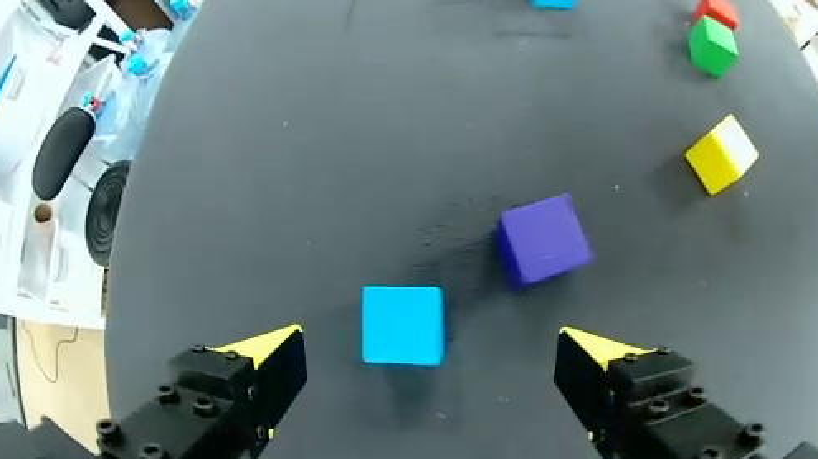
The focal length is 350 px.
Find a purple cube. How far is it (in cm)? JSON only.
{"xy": [544, 238], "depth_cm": 13.1}
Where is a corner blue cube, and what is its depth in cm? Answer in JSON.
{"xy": [400, 324], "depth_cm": 12.6}
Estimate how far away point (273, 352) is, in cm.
8.4
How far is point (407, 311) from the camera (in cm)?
12.7
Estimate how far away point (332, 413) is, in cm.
14.2
